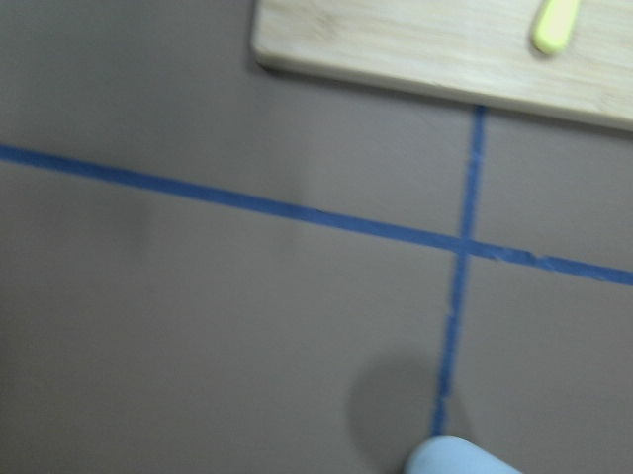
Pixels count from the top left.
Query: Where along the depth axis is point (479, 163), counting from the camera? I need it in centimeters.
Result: 31.6
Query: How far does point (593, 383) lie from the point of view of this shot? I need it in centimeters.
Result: 31.8
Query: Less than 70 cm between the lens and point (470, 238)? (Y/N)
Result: Y.
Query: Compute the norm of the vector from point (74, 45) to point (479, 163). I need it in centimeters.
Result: 28.1
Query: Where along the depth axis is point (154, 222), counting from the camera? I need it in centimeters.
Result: 30.0
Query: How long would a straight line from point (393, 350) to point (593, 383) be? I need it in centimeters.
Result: 14.4
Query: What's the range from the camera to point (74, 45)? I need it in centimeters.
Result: 30.1
